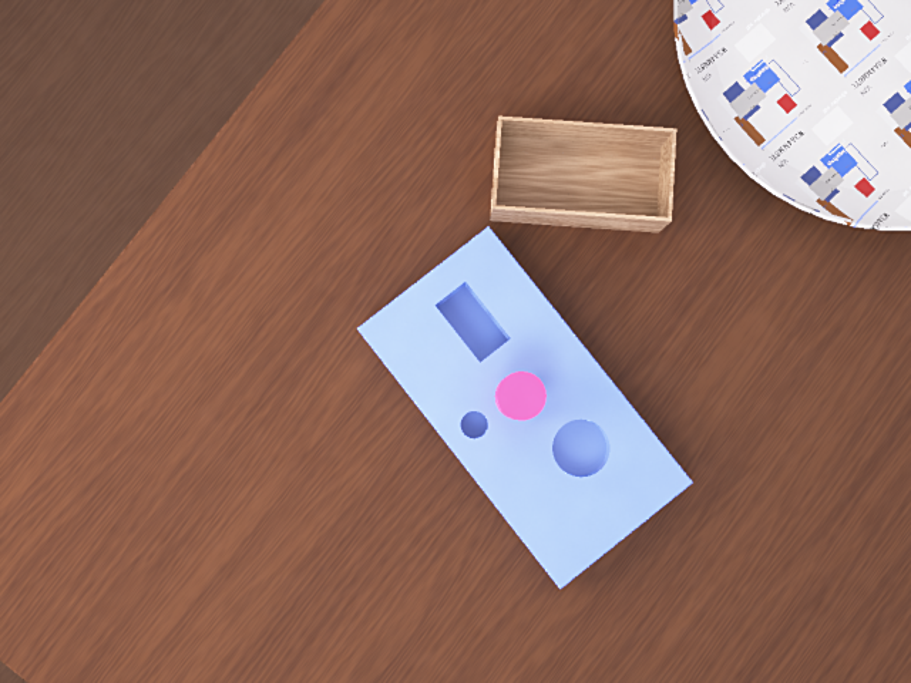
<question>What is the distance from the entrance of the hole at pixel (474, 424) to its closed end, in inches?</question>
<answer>~0.5 inches</answer>
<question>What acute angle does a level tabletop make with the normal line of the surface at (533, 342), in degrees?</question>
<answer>~90°</answer>
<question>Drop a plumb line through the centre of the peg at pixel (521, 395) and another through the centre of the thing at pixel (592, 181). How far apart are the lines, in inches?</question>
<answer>~5.2 inches</answer>
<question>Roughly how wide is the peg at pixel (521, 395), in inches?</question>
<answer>~1.0 inches</answer>
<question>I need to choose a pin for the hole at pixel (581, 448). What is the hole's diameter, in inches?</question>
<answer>~1.3 inches</answer>
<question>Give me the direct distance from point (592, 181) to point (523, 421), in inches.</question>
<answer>~5.8 inches</answer>
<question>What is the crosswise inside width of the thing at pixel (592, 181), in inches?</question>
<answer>~1.9 inches</answer>
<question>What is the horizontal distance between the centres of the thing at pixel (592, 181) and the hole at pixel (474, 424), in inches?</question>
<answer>~6.1 inches</answer>
